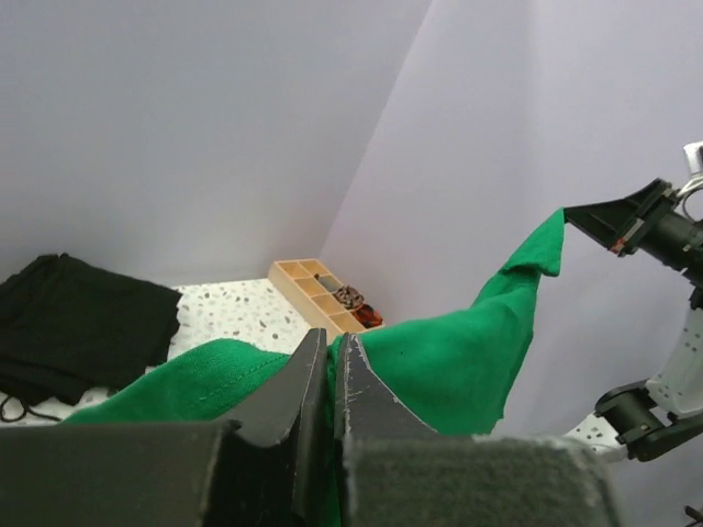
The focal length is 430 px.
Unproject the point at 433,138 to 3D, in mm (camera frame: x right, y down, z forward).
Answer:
(183, -314, 1046)

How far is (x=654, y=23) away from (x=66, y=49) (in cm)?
96.1

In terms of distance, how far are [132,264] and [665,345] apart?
104.9 cm

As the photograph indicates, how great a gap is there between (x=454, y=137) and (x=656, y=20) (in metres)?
0.42

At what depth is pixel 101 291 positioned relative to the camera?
77.1 centimetres

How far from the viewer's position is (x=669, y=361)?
0.60 metres

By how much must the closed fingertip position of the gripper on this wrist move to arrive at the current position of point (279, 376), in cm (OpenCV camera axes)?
(-1.0, 0.1, -5.0)

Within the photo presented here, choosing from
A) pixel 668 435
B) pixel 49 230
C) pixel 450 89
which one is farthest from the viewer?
pixel 450 89

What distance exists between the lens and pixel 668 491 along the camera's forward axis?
82.1 cm

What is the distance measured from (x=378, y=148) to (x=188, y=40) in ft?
1.85

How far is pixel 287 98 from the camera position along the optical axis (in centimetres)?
90.1

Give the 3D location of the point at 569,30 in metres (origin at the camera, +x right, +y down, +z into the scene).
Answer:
(0.417, -0.469, 0.838)

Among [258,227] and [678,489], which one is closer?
[678,489]

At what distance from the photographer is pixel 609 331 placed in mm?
820

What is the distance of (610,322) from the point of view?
32.19 inches

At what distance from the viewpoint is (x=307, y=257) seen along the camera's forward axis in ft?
4.22

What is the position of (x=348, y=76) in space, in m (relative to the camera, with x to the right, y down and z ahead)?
(-0.023, -0.437, 0.975)

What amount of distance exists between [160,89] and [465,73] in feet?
2.14

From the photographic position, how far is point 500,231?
0.95 meters

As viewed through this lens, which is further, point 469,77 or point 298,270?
point 298,270

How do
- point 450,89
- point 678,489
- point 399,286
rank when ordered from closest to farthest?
point 678,489 < point 450,89 < point 399,286

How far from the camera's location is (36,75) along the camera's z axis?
1.970 feet

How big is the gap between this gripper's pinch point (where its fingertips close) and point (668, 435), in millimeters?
673

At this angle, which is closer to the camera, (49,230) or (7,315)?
(7,315)

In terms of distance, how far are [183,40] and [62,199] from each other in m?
0.34

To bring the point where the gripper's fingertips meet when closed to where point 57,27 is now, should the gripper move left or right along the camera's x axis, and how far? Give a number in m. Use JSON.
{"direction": "left", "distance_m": 0.408}

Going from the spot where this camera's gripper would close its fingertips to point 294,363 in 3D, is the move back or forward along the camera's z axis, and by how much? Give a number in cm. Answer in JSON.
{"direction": "back", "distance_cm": 4.2}
